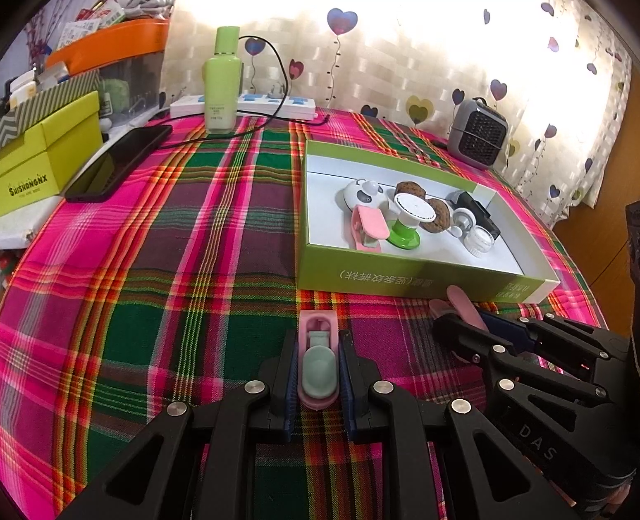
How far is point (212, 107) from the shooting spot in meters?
0.261

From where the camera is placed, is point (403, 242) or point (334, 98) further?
point (334, 98)

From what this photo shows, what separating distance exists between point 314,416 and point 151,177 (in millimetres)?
245

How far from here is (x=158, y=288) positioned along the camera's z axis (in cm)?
12.8

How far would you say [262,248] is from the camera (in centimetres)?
16.3

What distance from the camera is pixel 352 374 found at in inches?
3.25

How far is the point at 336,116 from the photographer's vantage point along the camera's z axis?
43.1 centimetres

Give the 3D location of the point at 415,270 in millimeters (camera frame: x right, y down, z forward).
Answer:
(53, 5, 135)

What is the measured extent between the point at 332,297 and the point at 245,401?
0.087m

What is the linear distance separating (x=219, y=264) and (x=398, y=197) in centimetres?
13.3

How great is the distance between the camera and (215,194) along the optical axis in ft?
0.646

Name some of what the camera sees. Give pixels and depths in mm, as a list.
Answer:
- pink-and-mint clip [317,364]: 99 mm
- table [172,249]: 150 mm

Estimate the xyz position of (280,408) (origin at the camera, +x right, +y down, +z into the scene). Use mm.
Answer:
(-12, 46, 69)

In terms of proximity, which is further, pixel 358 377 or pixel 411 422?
pixel 358 377

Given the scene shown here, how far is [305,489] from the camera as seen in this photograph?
75mm

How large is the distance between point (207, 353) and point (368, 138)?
37.1 cm

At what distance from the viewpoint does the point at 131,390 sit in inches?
3.40

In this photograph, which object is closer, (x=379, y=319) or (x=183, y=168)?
(x=379, y=319)
